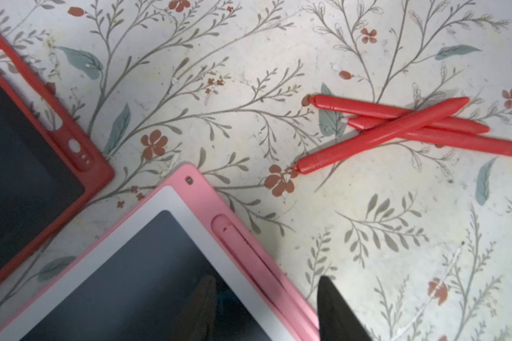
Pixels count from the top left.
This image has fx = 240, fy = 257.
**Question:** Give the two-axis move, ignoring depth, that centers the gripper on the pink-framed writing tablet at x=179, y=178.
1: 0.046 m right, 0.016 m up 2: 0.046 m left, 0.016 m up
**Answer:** 2: 0.046 m left, 0.016 m up

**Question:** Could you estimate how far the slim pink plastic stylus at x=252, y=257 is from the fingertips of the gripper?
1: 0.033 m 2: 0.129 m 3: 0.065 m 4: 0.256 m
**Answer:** 1: 0.033 m

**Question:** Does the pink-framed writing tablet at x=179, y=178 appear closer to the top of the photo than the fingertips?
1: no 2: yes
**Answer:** 2: yes

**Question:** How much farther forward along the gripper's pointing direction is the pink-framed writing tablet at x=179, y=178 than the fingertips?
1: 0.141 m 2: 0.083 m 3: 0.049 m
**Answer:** 3: 0.049 m

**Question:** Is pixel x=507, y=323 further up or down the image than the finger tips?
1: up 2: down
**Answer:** 2: down

